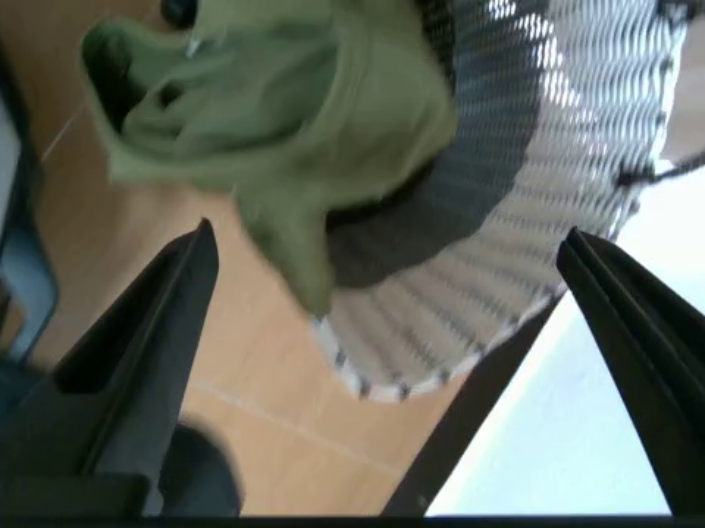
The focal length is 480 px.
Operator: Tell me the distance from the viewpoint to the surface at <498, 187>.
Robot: The surface at <498, 187> sits about 52.4cm away.
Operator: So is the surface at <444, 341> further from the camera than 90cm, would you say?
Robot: No
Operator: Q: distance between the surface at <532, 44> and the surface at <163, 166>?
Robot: It's about 42.5cm.
